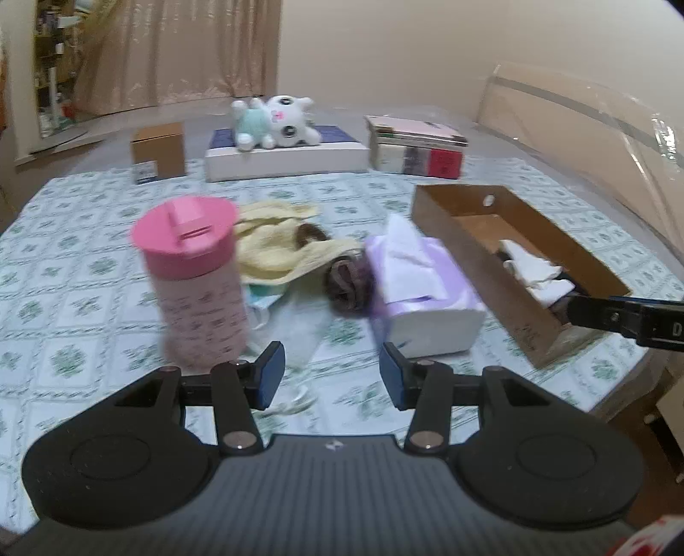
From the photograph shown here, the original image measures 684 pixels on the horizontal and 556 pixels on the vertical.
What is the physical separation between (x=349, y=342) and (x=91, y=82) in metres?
2.39

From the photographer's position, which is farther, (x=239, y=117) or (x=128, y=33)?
(x=128, y=33)

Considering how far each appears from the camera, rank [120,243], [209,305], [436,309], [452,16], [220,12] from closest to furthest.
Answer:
[209,305], [436,309], [120,243], [452,16], [220,12]

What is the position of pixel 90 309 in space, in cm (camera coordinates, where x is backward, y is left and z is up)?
(-30.1, 29.3, -4.6)

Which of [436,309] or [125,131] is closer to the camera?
[436,309]

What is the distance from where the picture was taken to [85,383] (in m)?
0.23

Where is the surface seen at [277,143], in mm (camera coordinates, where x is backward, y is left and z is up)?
(-623, 117, 266)

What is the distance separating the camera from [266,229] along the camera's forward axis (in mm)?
368

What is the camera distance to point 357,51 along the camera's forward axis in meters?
1.27

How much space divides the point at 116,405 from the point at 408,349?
256 mm

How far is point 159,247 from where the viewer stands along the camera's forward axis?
0.20 m

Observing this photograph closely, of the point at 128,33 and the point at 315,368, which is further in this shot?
the point at 128,33

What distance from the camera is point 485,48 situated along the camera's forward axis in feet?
4.47

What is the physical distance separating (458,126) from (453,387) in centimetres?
166.2

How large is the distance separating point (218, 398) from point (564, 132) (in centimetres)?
168.2

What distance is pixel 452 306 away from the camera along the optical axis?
264 mm

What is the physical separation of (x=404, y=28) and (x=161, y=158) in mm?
1379

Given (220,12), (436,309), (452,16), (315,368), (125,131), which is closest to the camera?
(436,309)

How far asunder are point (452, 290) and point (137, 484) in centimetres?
28.0

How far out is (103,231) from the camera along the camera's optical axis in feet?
1.43

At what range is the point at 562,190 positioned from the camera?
0.85m

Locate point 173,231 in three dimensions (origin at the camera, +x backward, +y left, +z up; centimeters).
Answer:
(-21.5, 11.9, 2.9)

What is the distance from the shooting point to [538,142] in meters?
1.28
